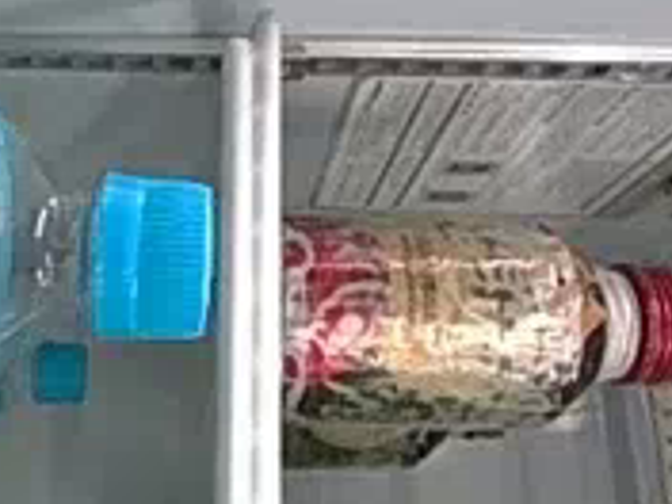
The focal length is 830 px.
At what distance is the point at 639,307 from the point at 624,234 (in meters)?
0.216

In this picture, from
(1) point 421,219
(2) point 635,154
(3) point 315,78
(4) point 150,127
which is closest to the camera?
(1) point 421,219

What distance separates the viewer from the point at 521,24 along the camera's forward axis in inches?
10.84

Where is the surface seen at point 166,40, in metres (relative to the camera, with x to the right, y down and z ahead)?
(-0.057, -0.070, 0.269)

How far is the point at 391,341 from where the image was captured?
23.9 cm

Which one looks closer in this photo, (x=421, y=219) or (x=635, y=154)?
(x=421, y=219)

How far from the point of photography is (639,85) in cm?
31.2

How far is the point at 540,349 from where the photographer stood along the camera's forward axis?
24.5cm

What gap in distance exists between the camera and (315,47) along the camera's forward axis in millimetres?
275

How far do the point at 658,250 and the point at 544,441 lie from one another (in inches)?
6.31

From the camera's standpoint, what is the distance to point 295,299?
0.772 feet

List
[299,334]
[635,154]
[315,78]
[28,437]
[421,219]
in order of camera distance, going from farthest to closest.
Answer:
[28,437] > [635,154] > [315,78] > [421,219] > [299,334]

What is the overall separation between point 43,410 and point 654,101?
407 mm

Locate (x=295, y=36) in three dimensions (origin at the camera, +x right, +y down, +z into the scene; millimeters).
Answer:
(-14, -71, 273)

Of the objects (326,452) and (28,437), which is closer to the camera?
(326,452)

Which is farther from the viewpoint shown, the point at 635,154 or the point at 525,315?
the point at 635,154

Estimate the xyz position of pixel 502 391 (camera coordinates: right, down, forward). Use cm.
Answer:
(4.5, 3.9, 24.8)

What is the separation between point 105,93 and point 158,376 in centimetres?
29.5

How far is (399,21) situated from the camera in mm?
268

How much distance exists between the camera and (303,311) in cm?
23.5

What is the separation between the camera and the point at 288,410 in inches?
9.62

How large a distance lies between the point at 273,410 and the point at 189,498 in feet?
1.201

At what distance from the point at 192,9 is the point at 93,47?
0.124 ft
